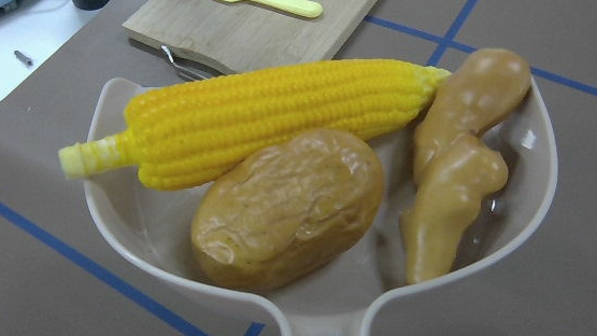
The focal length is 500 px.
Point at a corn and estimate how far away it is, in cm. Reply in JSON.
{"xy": [192, 130], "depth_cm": 17.9}
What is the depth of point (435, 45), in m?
0.541
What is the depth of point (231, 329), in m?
0.404
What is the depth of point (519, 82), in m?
0.198
